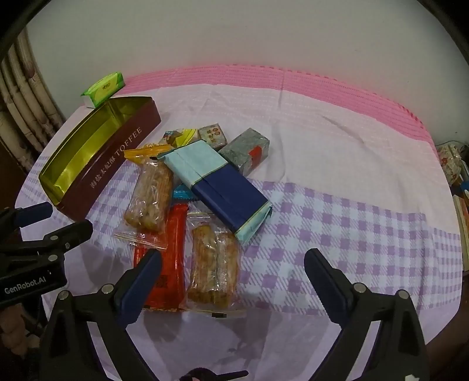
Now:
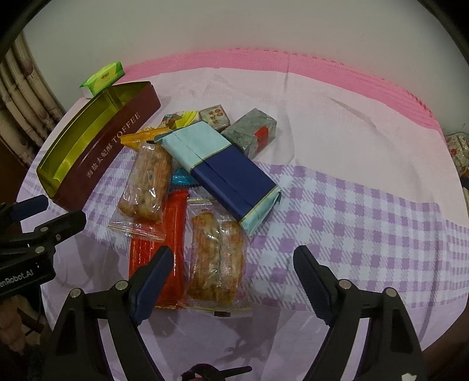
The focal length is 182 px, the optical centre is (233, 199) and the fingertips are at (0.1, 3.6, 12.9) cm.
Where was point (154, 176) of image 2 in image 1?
[157, 191]
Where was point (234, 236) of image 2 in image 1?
[230, 245]
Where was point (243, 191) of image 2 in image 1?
[238, 206]
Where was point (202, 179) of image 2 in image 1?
[202, 194]
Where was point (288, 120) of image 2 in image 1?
[280, 138]
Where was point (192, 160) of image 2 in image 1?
[192, 177]
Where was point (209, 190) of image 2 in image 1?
[207, 204]
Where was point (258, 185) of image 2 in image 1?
[251, 201]
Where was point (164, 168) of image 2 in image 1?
[166, 184]
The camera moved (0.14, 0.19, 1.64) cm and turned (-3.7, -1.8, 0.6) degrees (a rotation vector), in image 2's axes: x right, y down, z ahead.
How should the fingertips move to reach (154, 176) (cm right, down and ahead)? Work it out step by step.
Same point in image 1: (157, 191)
Lens distortion: small
With the camera's turn undone = (157, 191) rotated by (3.7, 1.8, -0.6) degrees = (163, 180)
Disparity in x = 163 − 154 = 9 px, too small to triangulate
Estimated depth ≈ 14.3 cm
Right of the camera ≈ -6.7 cm
Down from the camera ≈ -2.0 cm
Offset = (right, down, depth) − fingertips = (-6.7, -2.0, 14.3) − (0.1, 3.6, 12.9) = (-6.8, -5.6, 1.4) cm
Between the fingers? no
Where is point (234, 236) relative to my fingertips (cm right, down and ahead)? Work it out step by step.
Same point in image 1: (230, 245)
Lens distortion: small
With the camera's turn undone = (230, 245) rotated by (3.7, 1.8, -0.6) degrees = (236, 233)
Disparity in y = 233 − 236 = -3 px, too small to triangulate
Estimated depth ≈ 13.7 cm
Right of the camera = (x − centre x) × depth / focal length = (234 − 233) × 13.7 / 182 = 0.1 cm
Down from the camera = (y − centre y) × depth / focal length = (236 − 199) × 13.7 / 182 = 2.8 cm
Offset = (right, down, depth) − fingertips = (0.1, 2.8, 13.7) − (0.1, 3.6, 12.9) = (0.0, -0.8, 0.8) cm
Between the fingers? maybe
